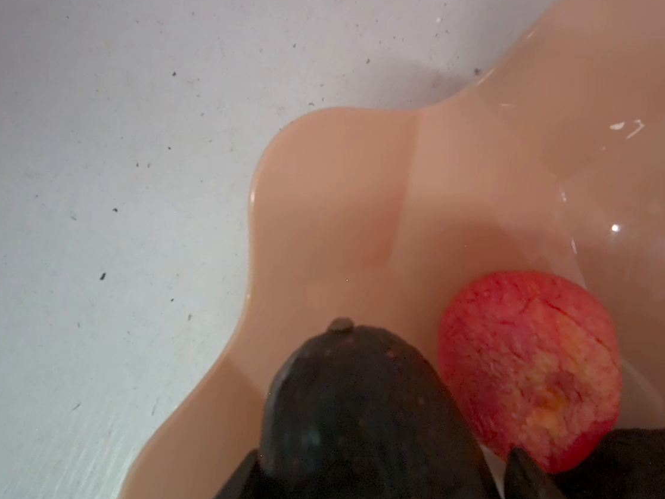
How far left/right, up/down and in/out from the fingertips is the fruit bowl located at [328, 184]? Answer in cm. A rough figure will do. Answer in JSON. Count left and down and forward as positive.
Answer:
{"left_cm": 1, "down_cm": -5, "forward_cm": 5}
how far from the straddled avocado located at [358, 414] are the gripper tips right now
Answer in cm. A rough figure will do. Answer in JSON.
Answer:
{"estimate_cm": 3}
